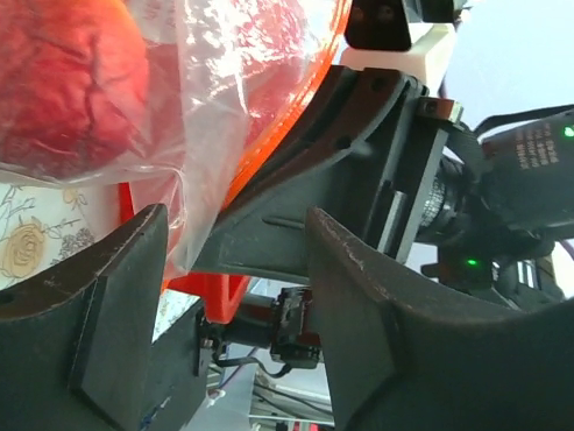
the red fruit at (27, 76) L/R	left
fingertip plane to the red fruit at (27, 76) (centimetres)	1.2
